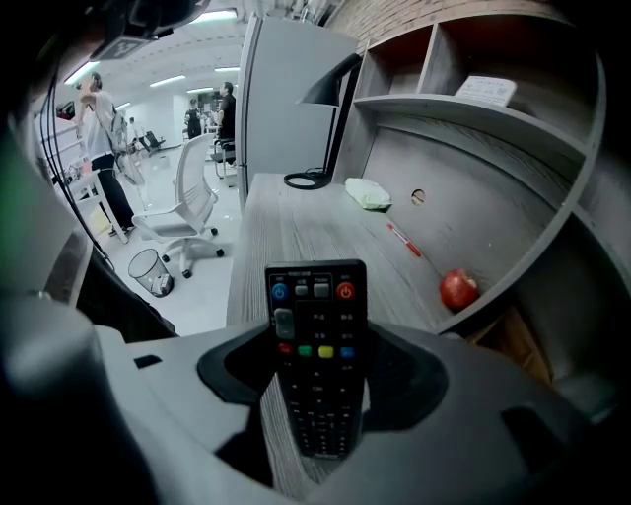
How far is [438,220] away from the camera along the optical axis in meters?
0.323

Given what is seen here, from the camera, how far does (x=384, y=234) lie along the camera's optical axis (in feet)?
1.312

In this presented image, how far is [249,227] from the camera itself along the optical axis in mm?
311

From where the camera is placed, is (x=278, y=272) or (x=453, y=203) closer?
(x=278, y=272)

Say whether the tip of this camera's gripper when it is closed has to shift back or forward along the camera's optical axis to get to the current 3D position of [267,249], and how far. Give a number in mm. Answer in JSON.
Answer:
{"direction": "forward", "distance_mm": 170}

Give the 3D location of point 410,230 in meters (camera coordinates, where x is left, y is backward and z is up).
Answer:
(-0.279, -0.413, 0.060)

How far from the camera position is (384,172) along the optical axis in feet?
1.627

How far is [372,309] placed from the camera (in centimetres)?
22.5

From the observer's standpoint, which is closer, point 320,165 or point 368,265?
point 368,265

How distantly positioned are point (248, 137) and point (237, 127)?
83 millimetres

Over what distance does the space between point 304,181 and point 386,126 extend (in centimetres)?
38.6

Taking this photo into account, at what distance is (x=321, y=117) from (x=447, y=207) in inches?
30.56

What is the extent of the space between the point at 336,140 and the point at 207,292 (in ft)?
3.825

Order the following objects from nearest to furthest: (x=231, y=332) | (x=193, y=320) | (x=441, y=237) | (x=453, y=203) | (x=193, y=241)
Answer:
(x=231, y=332)
(x=453, y=203)
(x=441, y=237)
(x=193, y=320)
(x=193, y=241)

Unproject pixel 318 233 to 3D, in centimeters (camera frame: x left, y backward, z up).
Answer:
(0.2, -34.3, 3.9)

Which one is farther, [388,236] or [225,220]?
[225,220]

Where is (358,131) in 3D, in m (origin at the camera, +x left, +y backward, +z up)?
(-0.149, -0.476, 0.458)

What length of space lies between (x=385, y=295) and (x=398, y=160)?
0.446m

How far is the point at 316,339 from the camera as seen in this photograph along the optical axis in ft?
0.239

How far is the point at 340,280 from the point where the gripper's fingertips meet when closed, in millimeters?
53

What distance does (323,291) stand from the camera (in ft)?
0.240

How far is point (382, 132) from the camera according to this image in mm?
464

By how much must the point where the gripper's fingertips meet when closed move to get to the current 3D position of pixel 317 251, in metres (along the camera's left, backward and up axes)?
(-0.003, -0.193, 0.051)

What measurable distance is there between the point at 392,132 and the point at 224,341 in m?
0.659

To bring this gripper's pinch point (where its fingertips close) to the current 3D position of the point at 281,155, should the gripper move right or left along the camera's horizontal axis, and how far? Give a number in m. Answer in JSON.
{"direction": "left", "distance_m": 0.213}

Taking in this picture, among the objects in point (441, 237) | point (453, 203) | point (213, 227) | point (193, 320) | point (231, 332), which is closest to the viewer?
point (231, 332)

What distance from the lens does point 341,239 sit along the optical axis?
0.344 metres
